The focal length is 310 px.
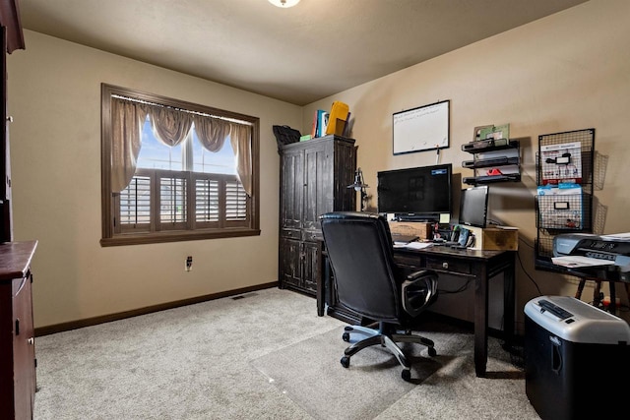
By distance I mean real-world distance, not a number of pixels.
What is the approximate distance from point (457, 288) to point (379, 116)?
2064 mm

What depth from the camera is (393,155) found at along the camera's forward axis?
11.4 feet

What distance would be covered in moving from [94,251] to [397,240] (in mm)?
2911

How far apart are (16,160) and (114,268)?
1229 mm

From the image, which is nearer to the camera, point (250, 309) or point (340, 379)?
point (340, 379)

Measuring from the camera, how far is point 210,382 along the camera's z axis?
1.97m

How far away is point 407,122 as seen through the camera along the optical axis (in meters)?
3.31

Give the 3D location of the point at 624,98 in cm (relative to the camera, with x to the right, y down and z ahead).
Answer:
(212, -76, 209)

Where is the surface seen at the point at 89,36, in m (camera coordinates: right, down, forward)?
(-2.02, -1.55, 2.73)

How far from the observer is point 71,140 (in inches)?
112

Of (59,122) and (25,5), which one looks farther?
(59,122)

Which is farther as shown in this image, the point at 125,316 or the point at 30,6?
the point at 125,316

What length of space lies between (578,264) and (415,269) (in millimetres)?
895

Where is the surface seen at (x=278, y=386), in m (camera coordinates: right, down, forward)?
(-0.23, 1.11, 1.92)

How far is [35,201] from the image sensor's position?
2684mm

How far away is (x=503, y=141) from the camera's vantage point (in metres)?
2.44

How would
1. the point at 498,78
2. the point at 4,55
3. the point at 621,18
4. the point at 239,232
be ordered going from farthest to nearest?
the point at 239,232, the point at 498,78, the point at 621,18, the point at 4,55

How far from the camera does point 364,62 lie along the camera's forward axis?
3.20 metres

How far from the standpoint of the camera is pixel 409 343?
2449mm

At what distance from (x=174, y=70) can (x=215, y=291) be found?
262cm

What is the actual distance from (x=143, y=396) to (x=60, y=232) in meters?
1.86

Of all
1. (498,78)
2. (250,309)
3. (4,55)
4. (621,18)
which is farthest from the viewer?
(250,309)

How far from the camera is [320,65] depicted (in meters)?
3.28
